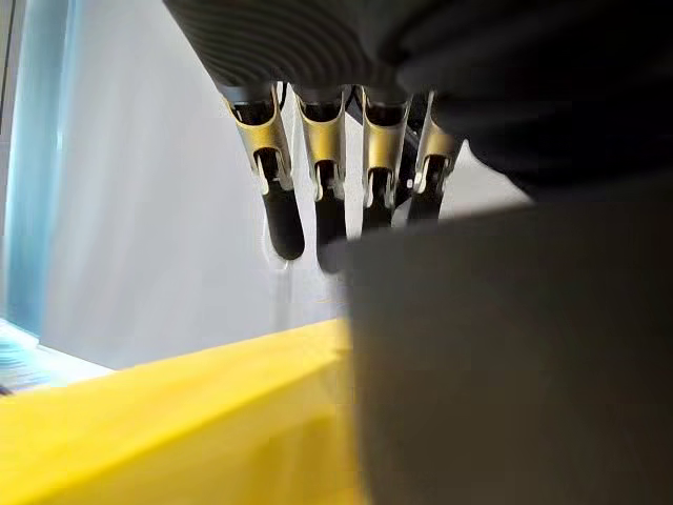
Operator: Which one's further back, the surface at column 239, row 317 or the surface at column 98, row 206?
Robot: The surface at column 98, row 206
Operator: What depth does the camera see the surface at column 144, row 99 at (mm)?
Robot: 866 mm
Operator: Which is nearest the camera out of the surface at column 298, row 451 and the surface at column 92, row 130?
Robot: The surface at column 298, row 451
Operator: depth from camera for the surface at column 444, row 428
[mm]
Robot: 67 mm
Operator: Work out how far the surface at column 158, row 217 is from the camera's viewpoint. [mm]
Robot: 856 mm
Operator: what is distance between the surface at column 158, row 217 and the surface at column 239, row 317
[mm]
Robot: 356 mm
